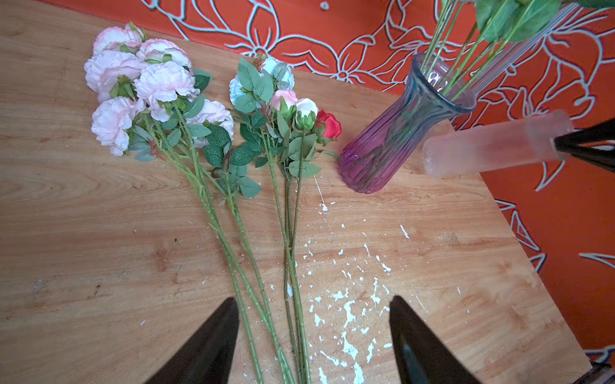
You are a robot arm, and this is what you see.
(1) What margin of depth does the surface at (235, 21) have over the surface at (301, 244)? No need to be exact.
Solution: ~128 millimeters
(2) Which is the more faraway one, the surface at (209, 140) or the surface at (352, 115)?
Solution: The surface at (352, 115)
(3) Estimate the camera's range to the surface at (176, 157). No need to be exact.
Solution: ~302 millimeters
